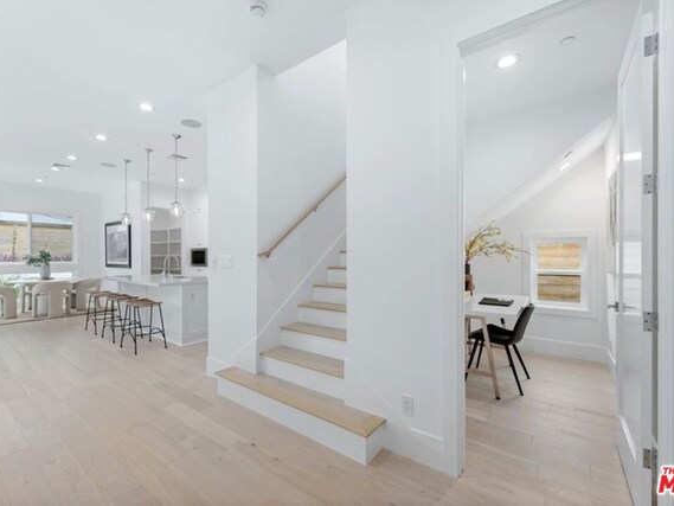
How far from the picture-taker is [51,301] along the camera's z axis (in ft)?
19.8

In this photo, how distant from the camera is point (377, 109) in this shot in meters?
2.03

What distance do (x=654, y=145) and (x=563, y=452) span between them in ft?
6.00

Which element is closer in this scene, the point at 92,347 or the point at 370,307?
the point at 370,307

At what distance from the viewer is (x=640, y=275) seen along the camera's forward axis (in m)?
1.40

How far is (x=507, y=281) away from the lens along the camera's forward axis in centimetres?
424

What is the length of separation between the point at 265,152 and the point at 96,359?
3169 mm

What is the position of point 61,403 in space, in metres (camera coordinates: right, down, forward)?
(-2.26, 1.23, 2.55)

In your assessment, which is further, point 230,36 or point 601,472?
point 230,36

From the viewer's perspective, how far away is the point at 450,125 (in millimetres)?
1724

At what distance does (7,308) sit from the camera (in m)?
5.89

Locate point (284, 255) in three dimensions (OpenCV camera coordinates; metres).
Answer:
(-0.51, 0.02, 3.06)

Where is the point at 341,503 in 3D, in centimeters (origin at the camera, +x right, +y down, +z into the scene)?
(2, 124, 156)

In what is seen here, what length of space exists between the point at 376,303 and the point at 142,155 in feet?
17.2

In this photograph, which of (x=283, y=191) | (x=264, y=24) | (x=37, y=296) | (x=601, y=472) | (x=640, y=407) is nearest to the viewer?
(x=640, y=407)

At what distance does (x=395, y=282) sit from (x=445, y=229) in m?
0.45

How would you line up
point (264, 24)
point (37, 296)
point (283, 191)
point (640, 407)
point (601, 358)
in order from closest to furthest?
point (640, 407) < point (264, 24) < point (283, 191) < point (601, 358) < point (37, 296)

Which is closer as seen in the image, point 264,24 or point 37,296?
point 264,24

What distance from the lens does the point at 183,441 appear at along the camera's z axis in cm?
206

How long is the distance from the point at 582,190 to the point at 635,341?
298 centimetres

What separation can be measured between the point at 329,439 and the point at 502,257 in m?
3.42

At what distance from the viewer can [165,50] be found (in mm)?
2644

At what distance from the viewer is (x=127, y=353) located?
3903 mm
